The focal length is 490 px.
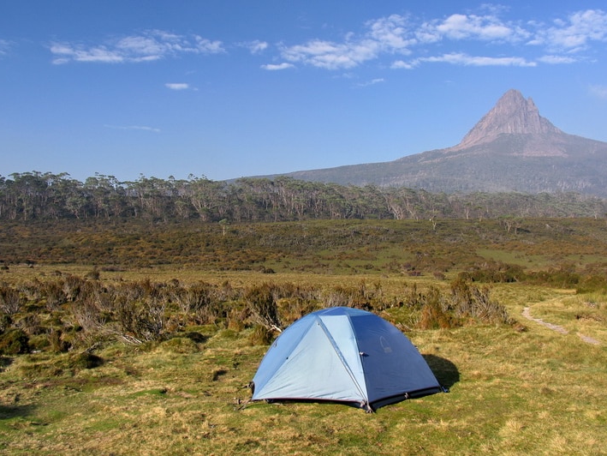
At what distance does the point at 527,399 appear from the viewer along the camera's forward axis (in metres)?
8.02

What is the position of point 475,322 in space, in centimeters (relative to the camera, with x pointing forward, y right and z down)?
(1545, 536, 295)

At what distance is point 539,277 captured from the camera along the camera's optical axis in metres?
34.2

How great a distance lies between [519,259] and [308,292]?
124 feet

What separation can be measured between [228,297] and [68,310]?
7.63 meters

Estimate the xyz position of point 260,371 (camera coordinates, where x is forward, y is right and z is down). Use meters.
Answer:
(9.06, -0.79, 2.65)

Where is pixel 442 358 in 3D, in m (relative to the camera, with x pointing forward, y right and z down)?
(11.17, 3.13, 2.95)

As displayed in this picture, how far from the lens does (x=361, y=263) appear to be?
55.3 meters

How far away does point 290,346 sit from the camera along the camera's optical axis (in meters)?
8.82

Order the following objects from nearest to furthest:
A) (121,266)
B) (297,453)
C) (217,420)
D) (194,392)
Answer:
(297,453)
(217,420)
(194,392)
(121,266)

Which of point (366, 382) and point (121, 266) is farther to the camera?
point (121, 266)

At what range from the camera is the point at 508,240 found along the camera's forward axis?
7375cm

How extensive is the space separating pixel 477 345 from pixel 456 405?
16.9 ft

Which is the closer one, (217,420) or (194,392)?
(217,420)

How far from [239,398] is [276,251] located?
5613 cm

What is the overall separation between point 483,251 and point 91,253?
48.3 metres

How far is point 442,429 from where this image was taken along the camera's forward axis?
6.71m

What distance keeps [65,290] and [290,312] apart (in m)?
12.4

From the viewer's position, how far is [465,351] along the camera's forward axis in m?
11.9

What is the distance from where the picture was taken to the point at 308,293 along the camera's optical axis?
2496 cm

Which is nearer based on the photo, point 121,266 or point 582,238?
point 121,266

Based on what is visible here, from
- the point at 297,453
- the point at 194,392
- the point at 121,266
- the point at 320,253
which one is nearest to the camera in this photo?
the point at 297,453

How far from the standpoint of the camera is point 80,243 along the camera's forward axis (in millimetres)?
66215
